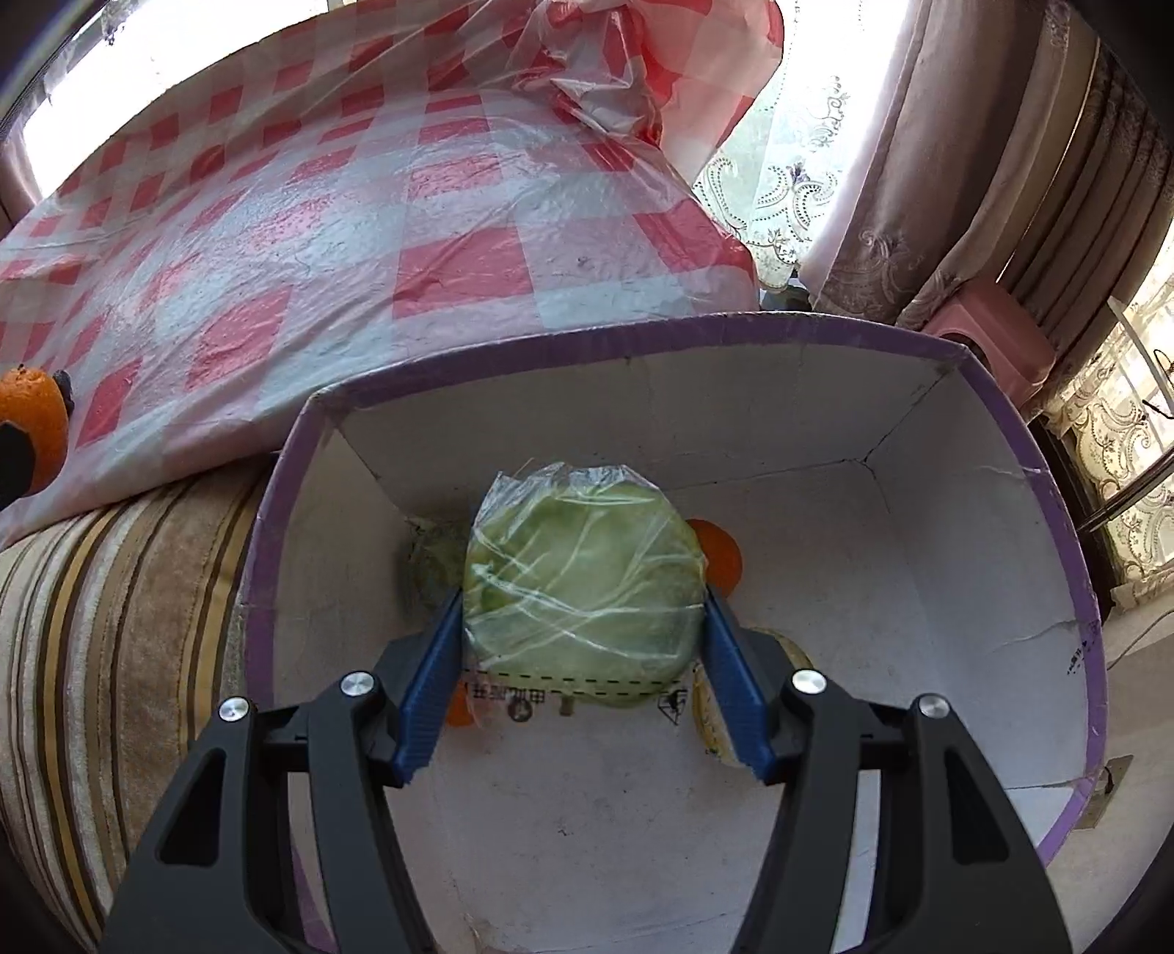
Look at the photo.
Does the plastic-wrapped green fruit at (584, 584) measure less than 100mm in width?
[a] No [b] Yes
[b]
If the robot picked up the plastic-wrapped green fruit at (584, 584) and carried it to the box at (661, 331), would that object end up farther from the camera or closer to it than where it started?
[a] closer [b] farther
[b]
